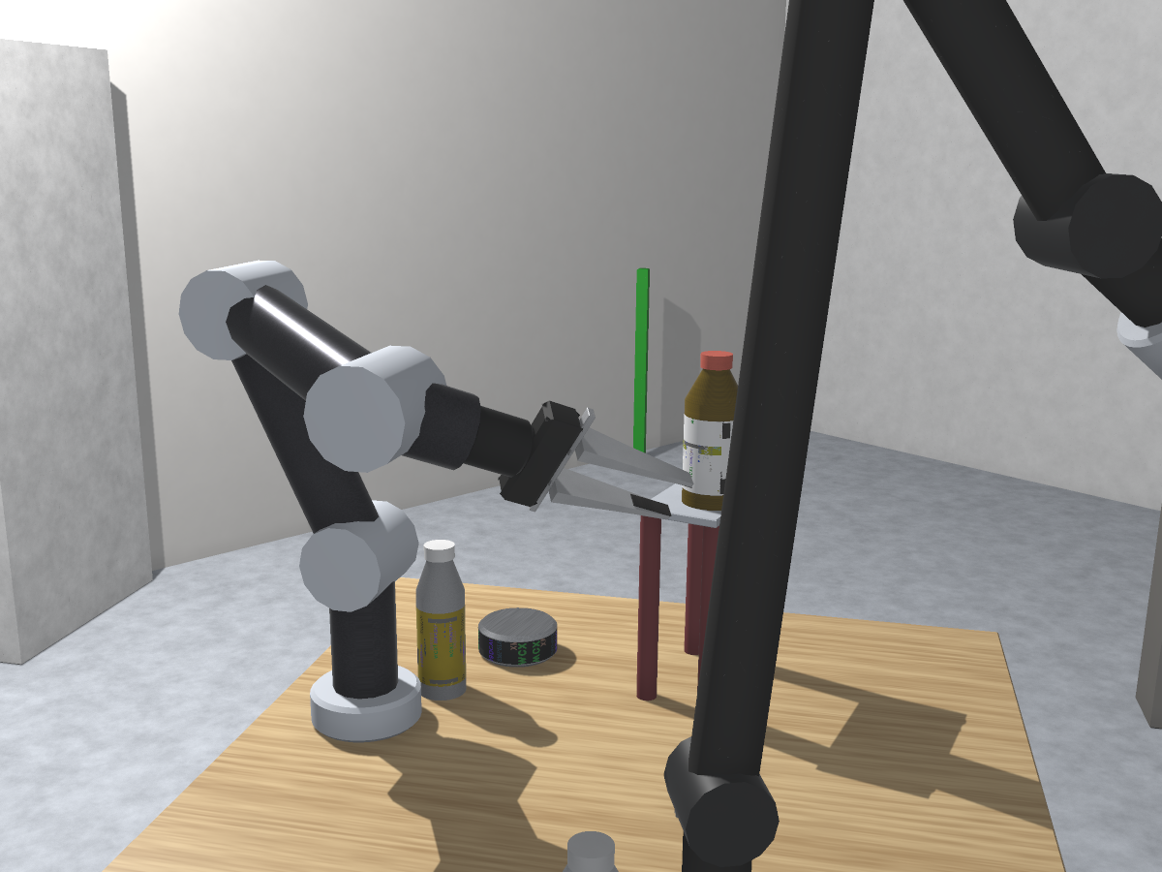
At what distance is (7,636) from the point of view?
8.788 ft

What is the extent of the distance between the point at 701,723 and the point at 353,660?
1.553ft

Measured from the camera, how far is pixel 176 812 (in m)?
0.99

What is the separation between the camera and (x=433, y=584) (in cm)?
116.0

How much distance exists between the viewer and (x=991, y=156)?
13.408ft

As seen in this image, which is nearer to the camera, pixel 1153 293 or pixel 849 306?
pixel 1153 293

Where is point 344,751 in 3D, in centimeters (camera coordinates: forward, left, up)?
(108.8, 21.5, -28.6)

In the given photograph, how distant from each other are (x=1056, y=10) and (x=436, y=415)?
11.921ft

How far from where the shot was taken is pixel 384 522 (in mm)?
1099

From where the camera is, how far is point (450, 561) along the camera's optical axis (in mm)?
1168

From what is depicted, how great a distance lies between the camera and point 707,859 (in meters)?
0.72

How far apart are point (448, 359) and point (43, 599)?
4.847 feet

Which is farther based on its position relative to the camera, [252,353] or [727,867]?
[252,353]

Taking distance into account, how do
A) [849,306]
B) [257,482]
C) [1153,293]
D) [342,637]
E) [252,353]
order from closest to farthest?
[1153,293]
[252,353]
[342,637]
[257,482]
[849,306]

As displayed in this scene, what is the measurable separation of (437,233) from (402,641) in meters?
2.54

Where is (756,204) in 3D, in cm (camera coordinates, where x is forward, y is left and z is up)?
(470.2, -68.9, 90.5)

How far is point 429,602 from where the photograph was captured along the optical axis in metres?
1.16
